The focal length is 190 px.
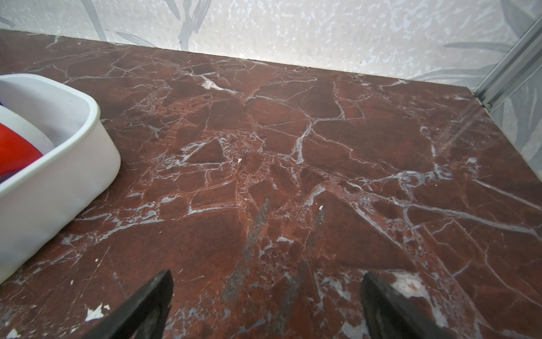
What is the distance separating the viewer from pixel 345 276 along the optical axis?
0.509ft

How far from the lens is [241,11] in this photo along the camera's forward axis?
0.36 metres

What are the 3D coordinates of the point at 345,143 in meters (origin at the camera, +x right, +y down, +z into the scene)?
(0.104, -0.032, 0.246)

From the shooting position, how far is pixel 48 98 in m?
0.21

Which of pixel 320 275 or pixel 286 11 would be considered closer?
pixel 320 275

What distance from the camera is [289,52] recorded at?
15.44 inches

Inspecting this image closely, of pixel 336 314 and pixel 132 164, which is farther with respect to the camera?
pixel 132 164

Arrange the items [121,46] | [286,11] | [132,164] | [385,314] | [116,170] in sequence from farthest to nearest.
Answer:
[121,46] > [286,11] > [132,164] > [116,170] > [385,314]

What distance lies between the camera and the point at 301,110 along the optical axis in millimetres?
286

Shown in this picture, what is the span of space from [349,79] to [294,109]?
5.46 inches

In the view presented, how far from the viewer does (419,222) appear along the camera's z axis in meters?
0.18

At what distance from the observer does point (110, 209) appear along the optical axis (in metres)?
0.18

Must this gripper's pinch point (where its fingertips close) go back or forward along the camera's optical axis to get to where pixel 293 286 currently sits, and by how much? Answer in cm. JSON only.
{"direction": "forward", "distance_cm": 5.5}

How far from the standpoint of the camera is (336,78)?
341mm

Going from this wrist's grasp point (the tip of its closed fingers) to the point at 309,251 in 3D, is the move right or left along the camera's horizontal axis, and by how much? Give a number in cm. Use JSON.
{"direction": "right", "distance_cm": 3.9}

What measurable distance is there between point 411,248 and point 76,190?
0.29 meters

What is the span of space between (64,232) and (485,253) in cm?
37.6

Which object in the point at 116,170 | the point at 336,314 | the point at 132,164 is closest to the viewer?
the point at 336,314

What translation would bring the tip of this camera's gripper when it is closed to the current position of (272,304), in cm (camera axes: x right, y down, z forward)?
(0.6, 4.3, 4.8)

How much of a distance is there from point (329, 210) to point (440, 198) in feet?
0.40

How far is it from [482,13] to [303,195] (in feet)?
1.33

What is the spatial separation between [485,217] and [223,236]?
258mm

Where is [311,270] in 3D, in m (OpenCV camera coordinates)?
(0.039, 0.077, 0.158)

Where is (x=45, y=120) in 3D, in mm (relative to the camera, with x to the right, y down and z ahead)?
(-261, -56, 227)

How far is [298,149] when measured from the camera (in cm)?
23.7

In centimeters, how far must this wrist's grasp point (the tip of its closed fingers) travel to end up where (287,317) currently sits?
6.7

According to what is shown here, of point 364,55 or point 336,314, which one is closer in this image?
point 336,314
